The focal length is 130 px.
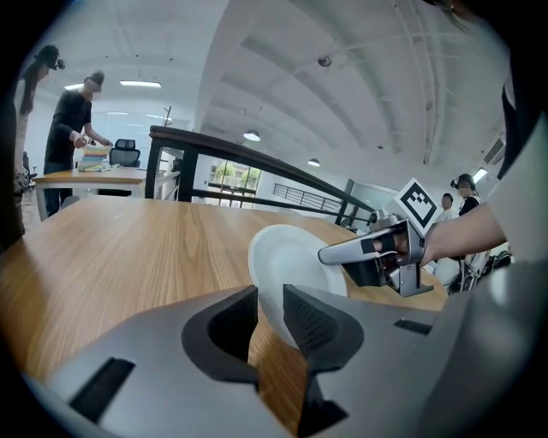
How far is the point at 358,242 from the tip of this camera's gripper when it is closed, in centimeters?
11.8

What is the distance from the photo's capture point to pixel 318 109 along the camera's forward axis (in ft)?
10.537

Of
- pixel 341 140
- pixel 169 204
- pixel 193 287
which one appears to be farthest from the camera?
pixel 341 140

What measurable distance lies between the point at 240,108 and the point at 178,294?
5586 millimetres

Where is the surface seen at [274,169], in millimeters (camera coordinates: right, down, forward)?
(5, -282, 680)

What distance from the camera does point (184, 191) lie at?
48.5 centimetres

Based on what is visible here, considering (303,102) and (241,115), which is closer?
(303,102)

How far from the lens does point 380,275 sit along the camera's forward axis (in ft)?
0.554

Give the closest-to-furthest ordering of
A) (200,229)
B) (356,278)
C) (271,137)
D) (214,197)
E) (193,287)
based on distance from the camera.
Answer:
1. (193,287)
2. (356,278)
3. (200,229)
4. (214,197)
5. (271,137)

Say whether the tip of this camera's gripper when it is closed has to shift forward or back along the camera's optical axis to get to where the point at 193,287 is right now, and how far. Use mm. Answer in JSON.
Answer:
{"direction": "forward", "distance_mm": 20}

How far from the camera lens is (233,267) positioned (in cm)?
18.8

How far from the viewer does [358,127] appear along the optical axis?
339.0 centimetres

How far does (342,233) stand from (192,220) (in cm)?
68.3

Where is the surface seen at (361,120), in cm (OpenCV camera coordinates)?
(280.1, -321.0, 299.5)

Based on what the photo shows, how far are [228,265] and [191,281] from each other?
61 mm

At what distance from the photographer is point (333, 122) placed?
3.630m

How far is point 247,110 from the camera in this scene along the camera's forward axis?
12.472 ft

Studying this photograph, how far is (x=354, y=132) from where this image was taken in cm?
375.0

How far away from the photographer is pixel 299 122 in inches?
161.30

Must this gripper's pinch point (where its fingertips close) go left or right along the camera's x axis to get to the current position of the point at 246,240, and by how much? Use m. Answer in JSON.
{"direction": "left", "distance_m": 0.069}

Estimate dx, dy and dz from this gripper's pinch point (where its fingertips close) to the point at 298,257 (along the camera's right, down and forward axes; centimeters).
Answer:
(2.6, -0.4, 6.1)

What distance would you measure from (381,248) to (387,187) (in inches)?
260.46

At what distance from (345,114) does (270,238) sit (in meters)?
4.961

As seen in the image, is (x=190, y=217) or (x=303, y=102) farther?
(x=303, y=102)

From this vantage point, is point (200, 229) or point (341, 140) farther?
point (341, 140)

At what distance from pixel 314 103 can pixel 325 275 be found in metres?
4.715

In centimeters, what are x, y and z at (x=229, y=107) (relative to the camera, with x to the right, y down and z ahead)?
(-161.0, -413.6, 364.9)
